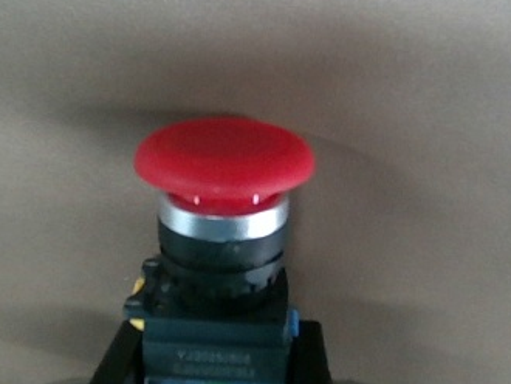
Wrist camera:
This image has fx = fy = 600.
longest extent of the red button = 1.5 in
